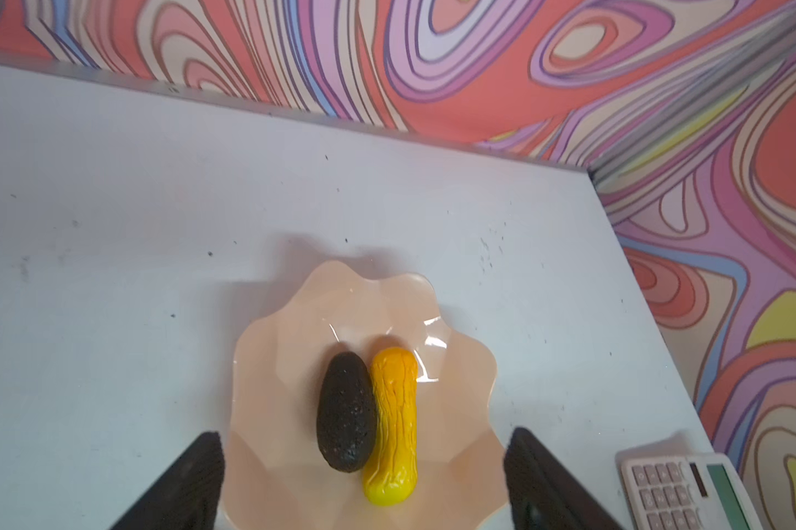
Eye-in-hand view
Along the approach vector, what's the offset from the TCP to the dark avocado? No need to be exact. Tell me briefly.
=> Something like 14 centimeters.
Which way is the fruit bowl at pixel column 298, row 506 from the hand, and how far along each of the hand's axes? No need to be exact. Answer in a sentence.
=> Travel 4 centimeters left, 21 centimeters down and 11 centimeters forward.
Camera view: the yellow-orange elongated fruit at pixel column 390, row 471 left or right of the gripper? Tell me briefly.
=> Going by the photo, right.
Estimate how far from the lens the yellow-orange elongated fruit is. No need to be exact. Answer in a sentence.
=> Its depth is about 29 centimeters.
Please report the up or down distance, in the wrist camera image, between the gripper's pointing line and the yellow-orange elongated fruit. No need to be exact. Answer in a sentence.
=> Moving 19 centimeters down aligns it.
